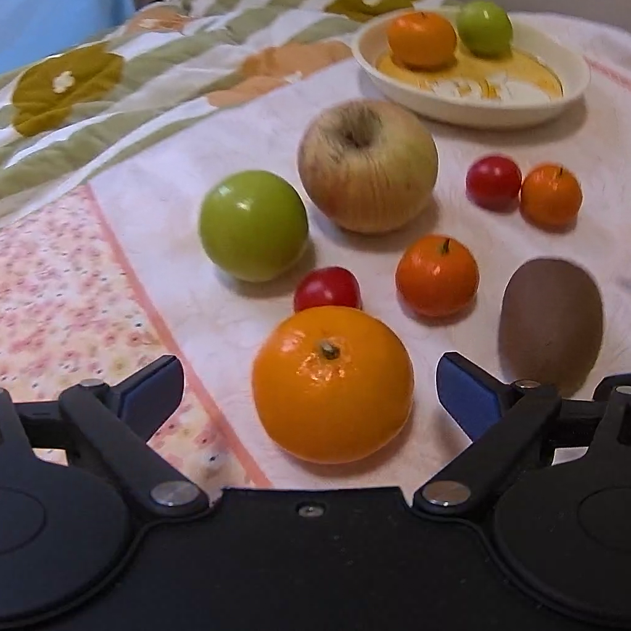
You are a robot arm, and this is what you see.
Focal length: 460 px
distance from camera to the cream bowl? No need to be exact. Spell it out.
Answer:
Eleven inches
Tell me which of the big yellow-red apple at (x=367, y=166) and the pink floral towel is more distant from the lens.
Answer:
The pink floral towel
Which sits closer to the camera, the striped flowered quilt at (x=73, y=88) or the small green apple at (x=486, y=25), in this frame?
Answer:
The small green apple
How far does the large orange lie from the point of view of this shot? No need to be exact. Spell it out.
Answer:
Six inches
